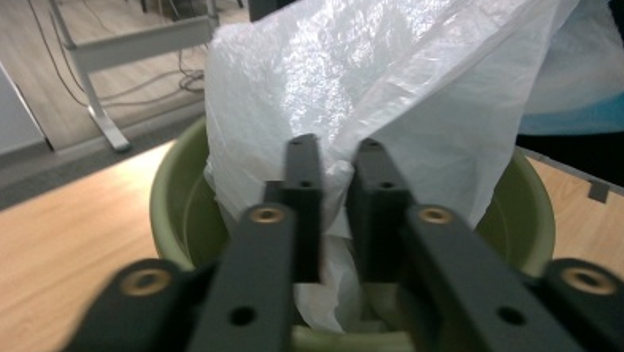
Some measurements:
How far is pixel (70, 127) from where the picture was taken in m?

Judging by eye, pixel (70, 127) is 1.73 m from the camera.

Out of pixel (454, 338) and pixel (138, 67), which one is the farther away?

In this photo, of pixel (454, 338) and pixel (138, 67), the more distant one is pixel (138, 67).

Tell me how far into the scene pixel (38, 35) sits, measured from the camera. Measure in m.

The z-distance from the camera to pixel (38, 35) is 2.77 m.

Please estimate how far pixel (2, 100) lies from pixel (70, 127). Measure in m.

The distance of pixel (2, 100) from pixel (70, 127) is about 0.36 m.

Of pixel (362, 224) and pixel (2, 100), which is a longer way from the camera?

Between pixel (362, 224) and pixel (2, 100), the one lying at greater depth is pixel (2, 100).

